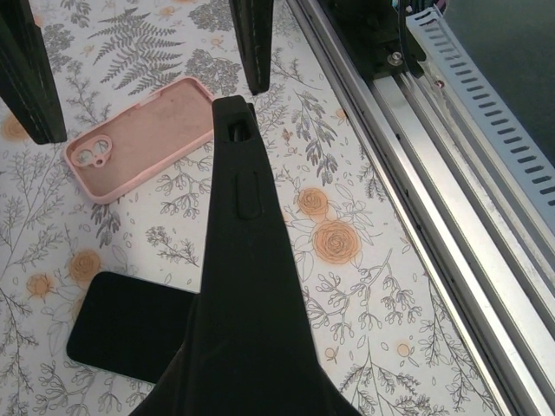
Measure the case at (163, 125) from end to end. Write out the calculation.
True size: about 15.6 cm
Opposite edges: (77, 180), (213, 95)
Size in pixels = sqrt((213 - 77)^2 + (180 - 95)^2) = 160 px
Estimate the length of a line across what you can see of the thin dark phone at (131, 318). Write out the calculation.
True size: about 6.8 cm
Opposite edges: (116, 372), (143, 280)
Size in pixels = sqrt((143 - 116)^2 + (372 - 280)^2) = 96 px
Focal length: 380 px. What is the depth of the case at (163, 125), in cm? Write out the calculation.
Distance = focal length * true size / size in pixels = 380 * 15.6 / 160 = 37.0 cm
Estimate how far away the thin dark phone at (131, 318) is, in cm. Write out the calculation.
Distance = focal length * true size / size in pixels = 380 * 6.8 / 96 = 26.9 cm
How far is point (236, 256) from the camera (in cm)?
6.2
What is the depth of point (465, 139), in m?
0.35
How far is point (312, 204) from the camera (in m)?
0.33
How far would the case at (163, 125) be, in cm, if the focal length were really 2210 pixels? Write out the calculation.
Distance = focal length * true size / size in pixels = 2210 * 15.6 / 160 = 215.5 cm
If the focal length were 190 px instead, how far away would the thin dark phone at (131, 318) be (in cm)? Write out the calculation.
Distance = focal length * true size / size in pixels = 190 * 6.8 / 96 = 13.5 cm
